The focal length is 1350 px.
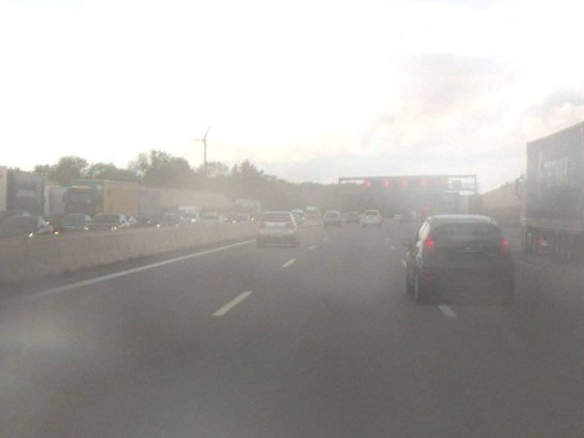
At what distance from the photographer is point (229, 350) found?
14821 millimetres

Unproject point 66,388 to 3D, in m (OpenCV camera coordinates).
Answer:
(-1.93, 1.39, 11.76)

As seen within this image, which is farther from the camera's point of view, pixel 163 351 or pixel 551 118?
pixel 551 118

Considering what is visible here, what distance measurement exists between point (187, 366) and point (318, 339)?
124 inches

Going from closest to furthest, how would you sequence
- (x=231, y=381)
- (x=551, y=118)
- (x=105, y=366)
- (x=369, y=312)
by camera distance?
(x=231, y=381) → (x=105, y=366) → (x=369, y=312) → (x=551, y=118)

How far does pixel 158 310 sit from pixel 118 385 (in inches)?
348

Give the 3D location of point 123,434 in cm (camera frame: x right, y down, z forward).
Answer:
(-114, 139, 923)

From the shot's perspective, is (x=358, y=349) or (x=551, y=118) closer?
(x=358, y=349)

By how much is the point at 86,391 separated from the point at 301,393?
5.98ft

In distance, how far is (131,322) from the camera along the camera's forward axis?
18904mm

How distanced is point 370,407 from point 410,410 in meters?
0.33

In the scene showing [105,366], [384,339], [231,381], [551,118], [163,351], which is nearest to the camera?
[231,381]

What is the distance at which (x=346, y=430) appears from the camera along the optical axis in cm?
940

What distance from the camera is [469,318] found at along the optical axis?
770 inches

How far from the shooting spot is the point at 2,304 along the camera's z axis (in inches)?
874

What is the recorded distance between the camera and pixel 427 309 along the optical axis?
2114 cm

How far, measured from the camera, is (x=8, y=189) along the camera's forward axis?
80.2 meters

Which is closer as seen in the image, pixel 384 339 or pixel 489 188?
pixel 384 339

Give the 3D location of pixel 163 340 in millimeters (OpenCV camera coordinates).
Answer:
(-1525, 1383, 16259)

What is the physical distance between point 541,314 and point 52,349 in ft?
26.6

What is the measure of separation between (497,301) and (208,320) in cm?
627

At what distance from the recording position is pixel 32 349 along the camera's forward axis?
1507 centimetres

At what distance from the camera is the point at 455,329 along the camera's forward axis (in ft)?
57.9
